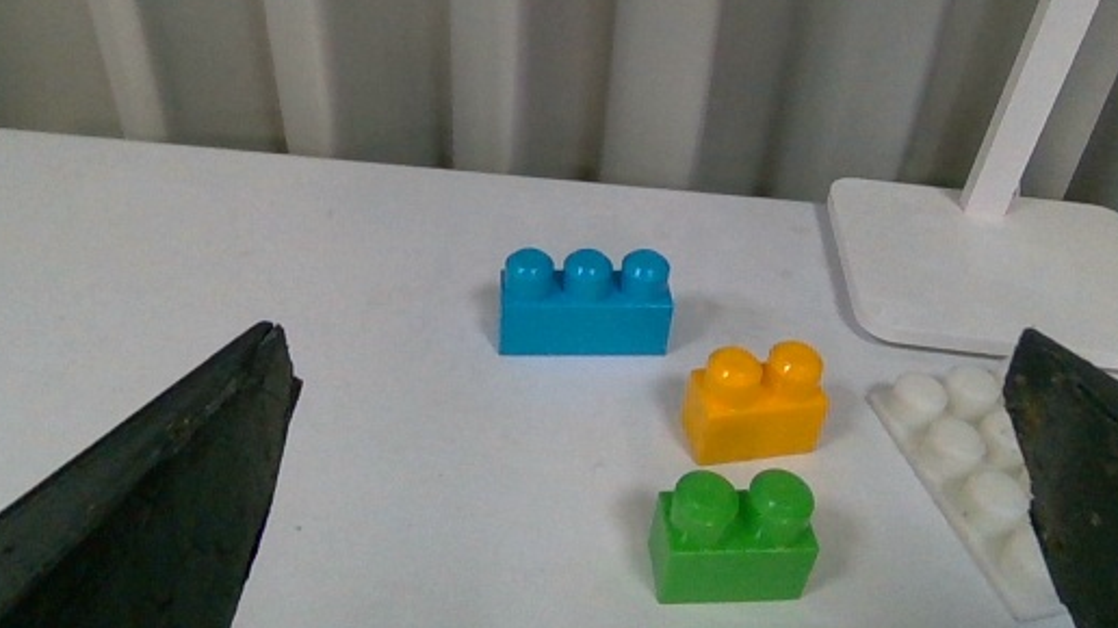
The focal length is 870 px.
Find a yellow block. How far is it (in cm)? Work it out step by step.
Position in the image: (757, 403)
Edge pixels: (683, 410), (827, 392)
Size in the image = √((827 - 683)² + (410 - 392)²) = 145 px
Physical size ≈ 7.3 cm
Depth = focal length × physical size / size in the image = 870 × 7.3 / 145 = 43.8 cm
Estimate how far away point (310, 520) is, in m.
0.403
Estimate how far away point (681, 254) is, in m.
0.600
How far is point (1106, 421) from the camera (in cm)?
8.1
